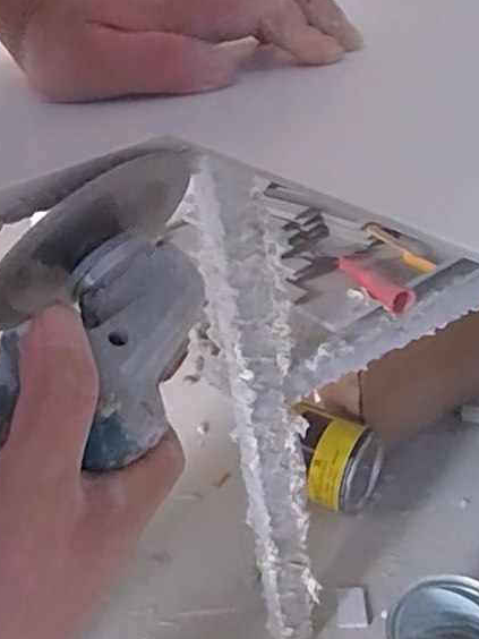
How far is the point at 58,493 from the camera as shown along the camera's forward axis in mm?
214

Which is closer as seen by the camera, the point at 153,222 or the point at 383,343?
the point at 153,222

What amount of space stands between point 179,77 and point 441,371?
3.439 feet

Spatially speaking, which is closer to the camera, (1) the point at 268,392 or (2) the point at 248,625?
(1) the point at 268,392

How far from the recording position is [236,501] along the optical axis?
44.67 inches

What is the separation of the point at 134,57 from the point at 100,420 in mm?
160

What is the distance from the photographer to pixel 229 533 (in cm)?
107.6

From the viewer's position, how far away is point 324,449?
1.005 meters

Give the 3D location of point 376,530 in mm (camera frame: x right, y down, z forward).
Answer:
(215, 330, 1047)

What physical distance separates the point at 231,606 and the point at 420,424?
1.512ft

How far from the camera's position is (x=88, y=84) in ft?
1.009

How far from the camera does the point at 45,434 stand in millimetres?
216

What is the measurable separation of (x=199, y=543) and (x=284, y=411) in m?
0.477

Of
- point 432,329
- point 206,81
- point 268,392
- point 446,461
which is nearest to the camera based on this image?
point 206,81

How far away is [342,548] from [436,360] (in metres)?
0.409

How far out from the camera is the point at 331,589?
3.175 feet

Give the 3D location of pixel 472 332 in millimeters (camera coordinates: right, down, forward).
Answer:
(442, 24, 1256)

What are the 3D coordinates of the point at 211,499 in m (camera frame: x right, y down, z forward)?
(-0.048, 0.305, 1.149)

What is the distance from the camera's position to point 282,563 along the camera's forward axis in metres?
0.792

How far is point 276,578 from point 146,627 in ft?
0.933

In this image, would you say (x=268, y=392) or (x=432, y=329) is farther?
(x=432, y=329)

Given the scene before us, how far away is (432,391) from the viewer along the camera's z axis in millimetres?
1225

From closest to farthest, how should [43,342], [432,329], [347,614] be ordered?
[43,342]
[432,329]
[347,614]
